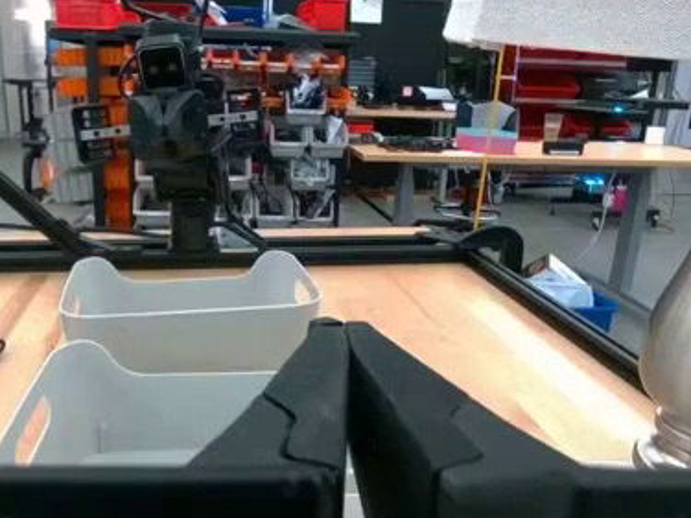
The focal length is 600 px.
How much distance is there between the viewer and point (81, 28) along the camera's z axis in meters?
2.142

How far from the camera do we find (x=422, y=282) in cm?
71.6

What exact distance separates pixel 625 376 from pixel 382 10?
347.6 cm

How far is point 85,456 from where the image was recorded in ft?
1.165

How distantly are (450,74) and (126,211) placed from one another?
7.582 ft

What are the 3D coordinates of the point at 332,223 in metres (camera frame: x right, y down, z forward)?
(-0.055, -0.133, 2.261)

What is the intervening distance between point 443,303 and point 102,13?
6.738ft

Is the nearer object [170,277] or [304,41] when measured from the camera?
[170,277]

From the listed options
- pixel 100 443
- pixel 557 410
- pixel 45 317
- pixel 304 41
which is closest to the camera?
pixel 100 443

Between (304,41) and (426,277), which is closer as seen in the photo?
(426,277)

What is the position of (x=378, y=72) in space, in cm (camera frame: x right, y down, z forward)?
(19.5, -114.6, 369.0)

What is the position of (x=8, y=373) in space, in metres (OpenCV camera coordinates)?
(-0.270, 0.092, 0.455)

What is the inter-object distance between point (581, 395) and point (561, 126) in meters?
2.525

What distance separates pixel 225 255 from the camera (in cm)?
71.2

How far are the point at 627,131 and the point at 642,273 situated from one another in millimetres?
1120

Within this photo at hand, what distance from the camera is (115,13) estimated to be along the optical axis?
2175 millimetres

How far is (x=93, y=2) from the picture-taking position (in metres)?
2.147

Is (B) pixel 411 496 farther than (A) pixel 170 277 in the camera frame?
No

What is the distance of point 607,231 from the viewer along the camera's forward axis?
3.618 m

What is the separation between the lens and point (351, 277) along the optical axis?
720 millimetres

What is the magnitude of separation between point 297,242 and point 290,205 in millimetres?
1434

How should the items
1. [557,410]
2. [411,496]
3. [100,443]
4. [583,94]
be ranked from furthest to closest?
[583,94] > [557,410] > [100,443] > [411,496]

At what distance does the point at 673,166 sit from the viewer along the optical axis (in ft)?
8.251
